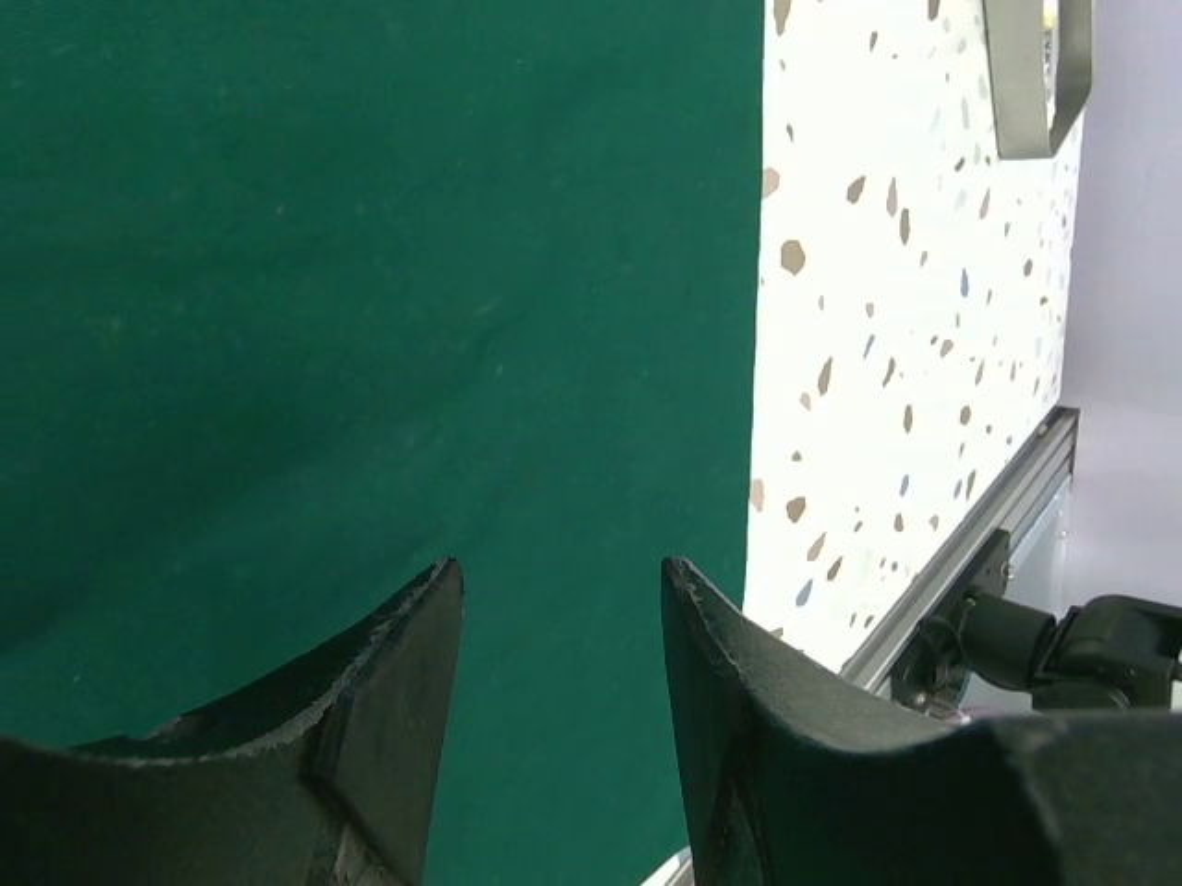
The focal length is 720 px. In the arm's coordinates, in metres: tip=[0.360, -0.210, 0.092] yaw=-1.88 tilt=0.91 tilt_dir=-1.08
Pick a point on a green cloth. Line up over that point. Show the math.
Green cloth: at (379, 285)
Going straight down, the gripper lands at: (389, 487)
Gap right in the picture ≈ 0.000 m
Gap up in the picture ≈ 0.056 m
Picture right, in the arm's axes = (cos(yaw), sin(yaw)) = (cos(-1.88), sin(-1.88)) = (-0.304, -0.953)
Picture up, in the arm's axes = (-sin(yaw), cos(yaw)) = (0.953, -0.304)
Move = gap right × picture right + gap up × picture up = 0.000 × (-0.304, -0.953) + 0.056 × (0.953, -0.304) = (0.053, -0.017) m
New position = tip + move = (0.360, -0.210) + (0.053, -0.017) = (0.413, -0.227) m
Distance to move = √(0.053² + (-0.017)²) = 0.056 m
Lined up to begin with (within 0.02 m)? 0.056 ≥ 0.02, so no
